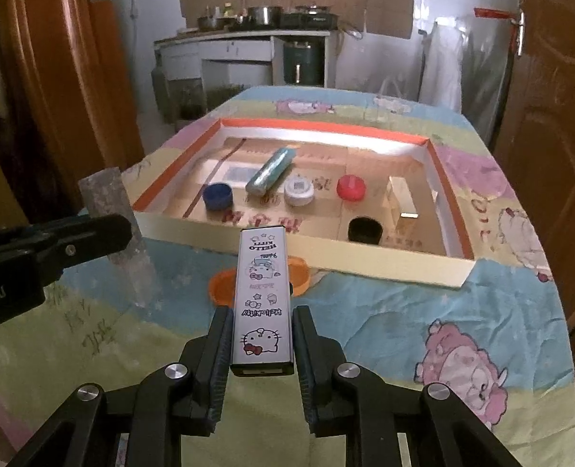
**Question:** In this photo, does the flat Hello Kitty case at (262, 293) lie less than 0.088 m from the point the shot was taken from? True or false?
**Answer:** false

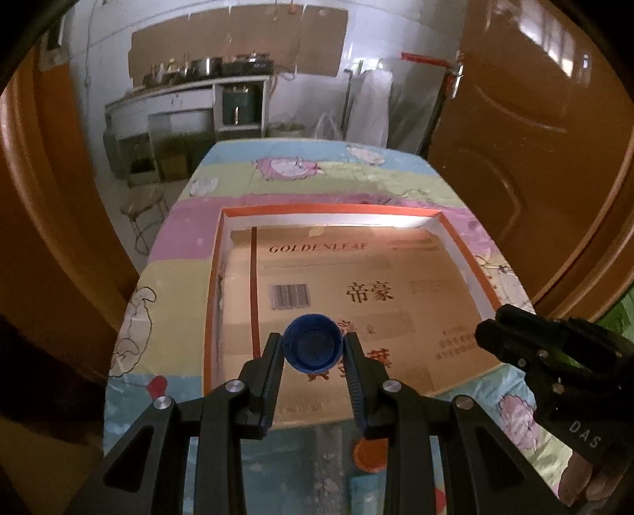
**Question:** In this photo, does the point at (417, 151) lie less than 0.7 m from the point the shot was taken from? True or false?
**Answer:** false

